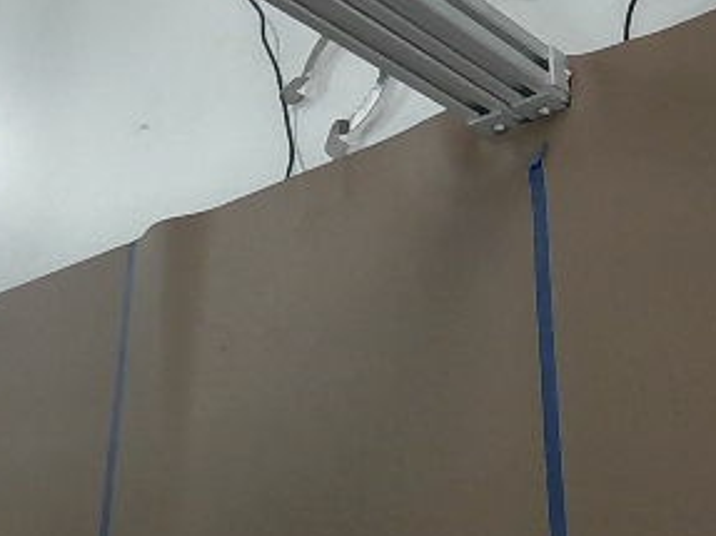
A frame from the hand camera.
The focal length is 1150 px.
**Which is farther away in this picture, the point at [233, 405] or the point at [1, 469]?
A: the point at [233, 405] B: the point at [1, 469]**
B

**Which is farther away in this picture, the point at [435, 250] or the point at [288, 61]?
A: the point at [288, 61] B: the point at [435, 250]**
A

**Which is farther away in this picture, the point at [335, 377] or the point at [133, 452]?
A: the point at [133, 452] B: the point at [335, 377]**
A

